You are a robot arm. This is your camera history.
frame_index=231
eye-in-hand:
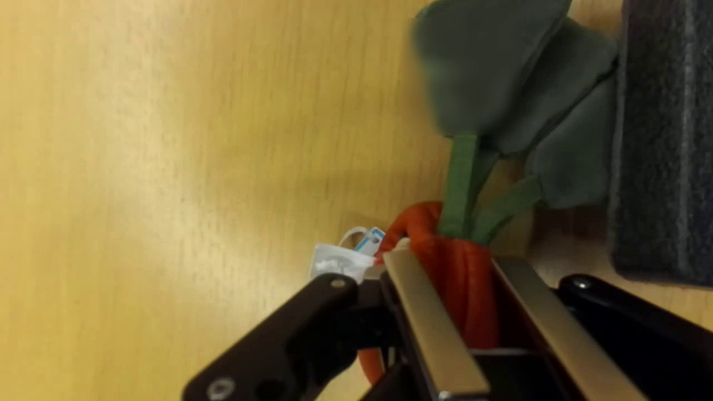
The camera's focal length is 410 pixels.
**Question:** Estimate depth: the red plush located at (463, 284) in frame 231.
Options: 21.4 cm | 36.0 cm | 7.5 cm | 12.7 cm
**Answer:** 12.7 cm

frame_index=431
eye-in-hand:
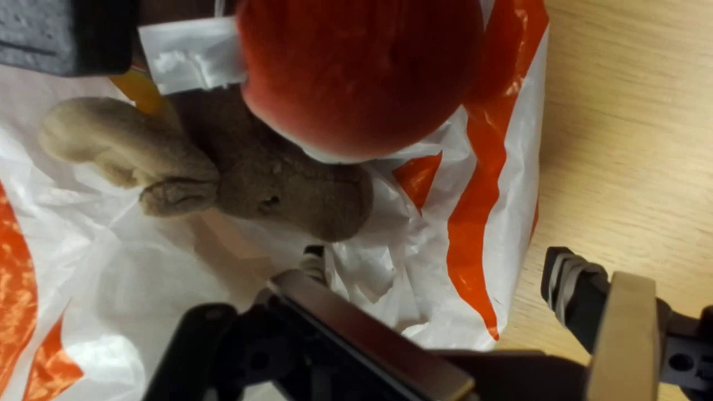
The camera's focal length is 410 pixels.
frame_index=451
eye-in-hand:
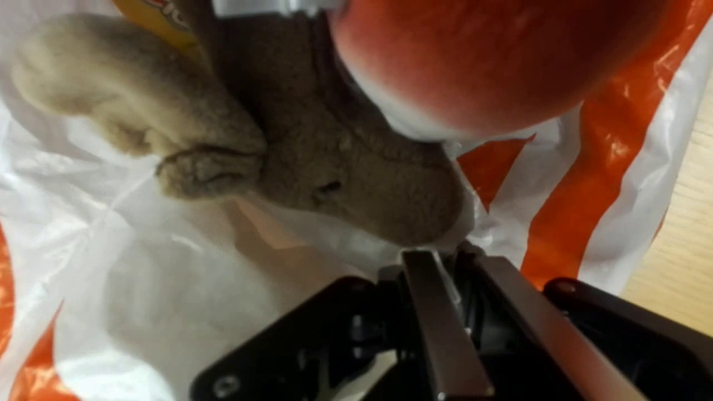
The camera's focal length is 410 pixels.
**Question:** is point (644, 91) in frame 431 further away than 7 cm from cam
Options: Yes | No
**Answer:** Yes

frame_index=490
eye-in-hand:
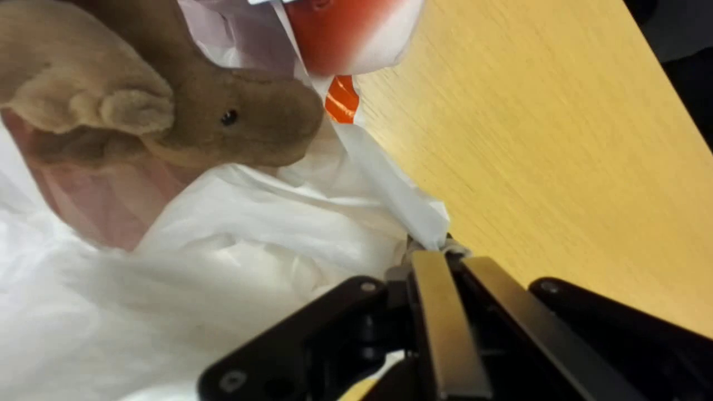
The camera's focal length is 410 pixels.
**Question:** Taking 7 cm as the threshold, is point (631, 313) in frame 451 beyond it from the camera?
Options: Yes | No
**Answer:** Yes

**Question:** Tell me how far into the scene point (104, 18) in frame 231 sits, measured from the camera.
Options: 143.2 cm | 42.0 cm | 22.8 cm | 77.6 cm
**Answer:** 22.8 cm

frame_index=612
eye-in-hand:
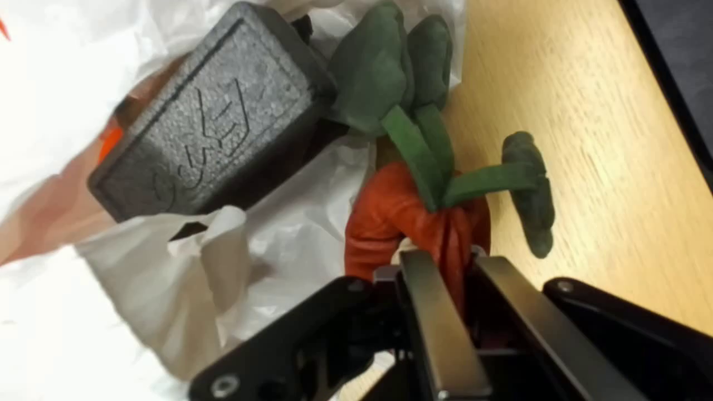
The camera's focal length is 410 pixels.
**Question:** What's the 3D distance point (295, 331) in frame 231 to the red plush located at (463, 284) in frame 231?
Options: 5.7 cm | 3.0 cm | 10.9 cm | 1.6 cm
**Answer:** 5.7 cm

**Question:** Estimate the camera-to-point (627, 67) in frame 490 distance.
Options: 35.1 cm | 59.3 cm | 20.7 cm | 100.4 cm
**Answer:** 35.1 cm

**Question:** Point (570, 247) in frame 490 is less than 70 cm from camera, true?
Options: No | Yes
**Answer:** Yes

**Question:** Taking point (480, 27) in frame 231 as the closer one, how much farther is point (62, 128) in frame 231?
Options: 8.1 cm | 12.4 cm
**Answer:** 8.1 cm

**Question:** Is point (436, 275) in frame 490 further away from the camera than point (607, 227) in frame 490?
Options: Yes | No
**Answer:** No

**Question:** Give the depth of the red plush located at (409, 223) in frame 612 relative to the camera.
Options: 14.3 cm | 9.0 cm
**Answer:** 14.3 cm

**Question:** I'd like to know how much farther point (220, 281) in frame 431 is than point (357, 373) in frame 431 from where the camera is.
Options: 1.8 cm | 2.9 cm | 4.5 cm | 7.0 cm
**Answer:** 7.0 cm

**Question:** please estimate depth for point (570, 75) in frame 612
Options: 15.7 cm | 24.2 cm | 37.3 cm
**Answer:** 24.2 cm

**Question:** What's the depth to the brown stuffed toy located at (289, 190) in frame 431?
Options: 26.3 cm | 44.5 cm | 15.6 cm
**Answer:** 15.6 cm

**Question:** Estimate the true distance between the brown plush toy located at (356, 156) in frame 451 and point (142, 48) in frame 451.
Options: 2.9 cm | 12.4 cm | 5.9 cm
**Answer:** 5.9 cm

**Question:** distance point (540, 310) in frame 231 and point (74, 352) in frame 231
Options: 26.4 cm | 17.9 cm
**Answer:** 26.4 cm

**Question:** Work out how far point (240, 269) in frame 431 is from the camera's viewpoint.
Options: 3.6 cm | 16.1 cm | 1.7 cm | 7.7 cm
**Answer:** 16.1 cm

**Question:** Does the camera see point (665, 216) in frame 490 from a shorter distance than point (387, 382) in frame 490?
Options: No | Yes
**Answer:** No

